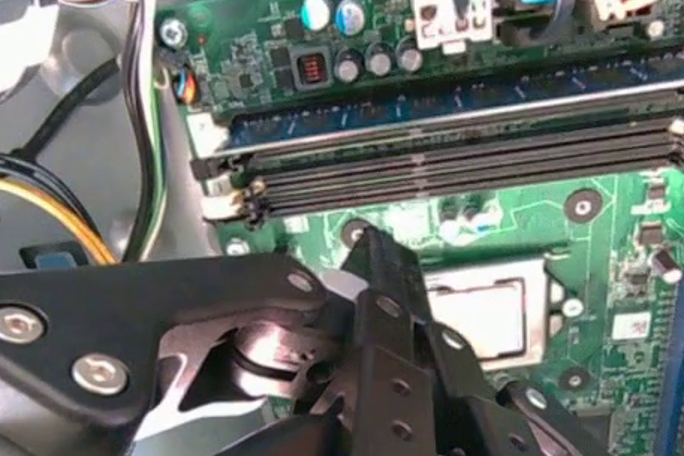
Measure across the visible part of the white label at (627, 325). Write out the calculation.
Real size ~ 1.4 cm
Edge pixels: (612, 325), (650, 325)
Size in the image = 650 - 612 = 38 px
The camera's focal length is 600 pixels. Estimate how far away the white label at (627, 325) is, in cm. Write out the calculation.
Depth = focal length * real size / size in the image = 600 * 1.4 / 38 = 22.1 cm
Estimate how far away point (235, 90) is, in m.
0.183
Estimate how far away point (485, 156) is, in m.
0.185
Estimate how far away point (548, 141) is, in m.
0.180
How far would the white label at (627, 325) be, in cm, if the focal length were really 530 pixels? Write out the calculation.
Depth = focal length * real size / size in the image = 530 * 1.4 / 38 = 19.5 cm
